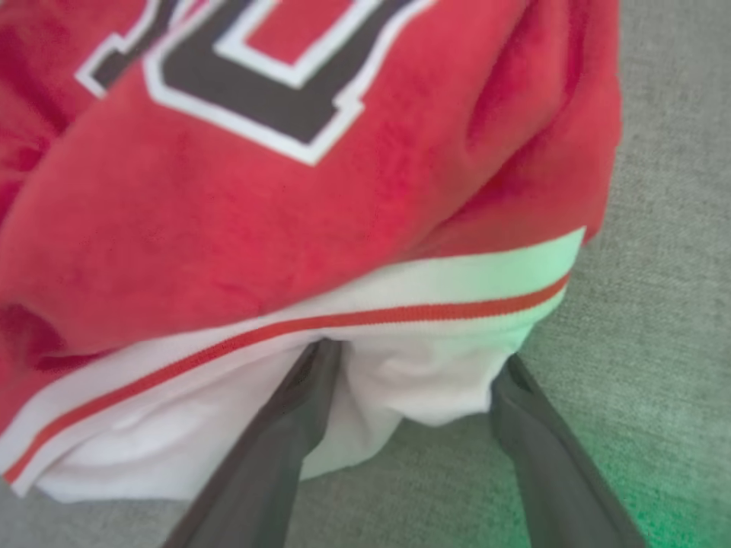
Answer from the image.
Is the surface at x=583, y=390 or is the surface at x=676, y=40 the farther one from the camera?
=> the surface at x=676, y=40
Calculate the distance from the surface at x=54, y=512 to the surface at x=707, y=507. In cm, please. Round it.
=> 16 centimetres
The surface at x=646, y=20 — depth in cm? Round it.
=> 11 centimetres
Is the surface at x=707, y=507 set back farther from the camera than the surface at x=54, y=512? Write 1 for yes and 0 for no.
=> 0
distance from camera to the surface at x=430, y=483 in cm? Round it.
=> 8 centimetres
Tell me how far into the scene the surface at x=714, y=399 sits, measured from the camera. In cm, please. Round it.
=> 7 centimetres
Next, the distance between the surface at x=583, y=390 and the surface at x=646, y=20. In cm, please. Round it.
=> 12 centimetres
